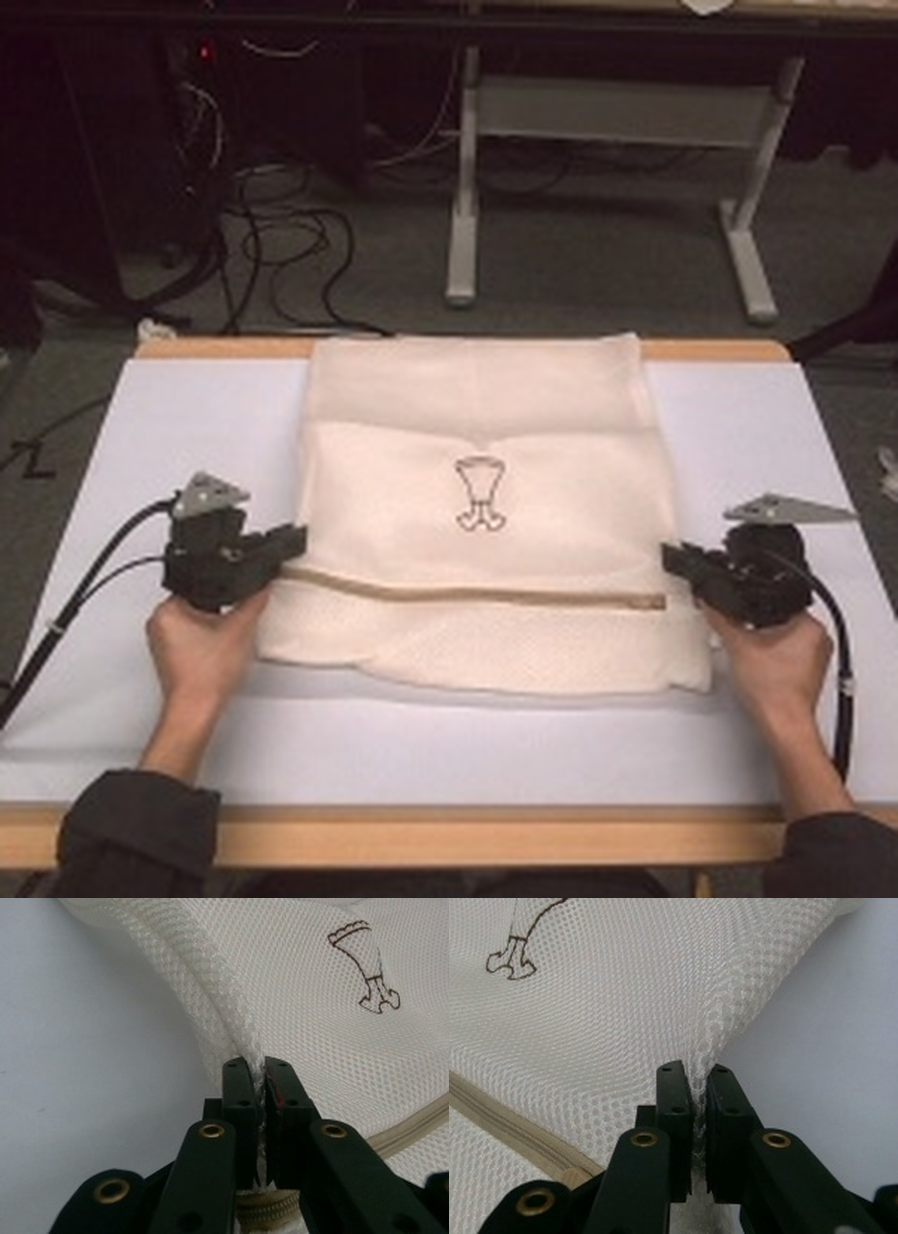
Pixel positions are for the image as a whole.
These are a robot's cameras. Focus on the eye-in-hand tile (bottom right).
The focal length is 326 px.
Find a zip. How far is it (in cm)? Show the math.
Pixel: (460, 1100)
Endpoints: (461, 1113), (477, 1088)
Apparent size = √((477 - 461)² + (1113 - 1088)²) = 30 px
Real size ≈ 1.5 cm
Distance from the camera = focal length · real size / apparent size = 326 · 1.5 / 30 = 16.3 cm
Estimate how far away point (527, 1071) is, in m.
0.174
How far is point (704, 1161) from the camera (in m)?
0.089
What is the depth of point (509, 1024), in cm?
20.4
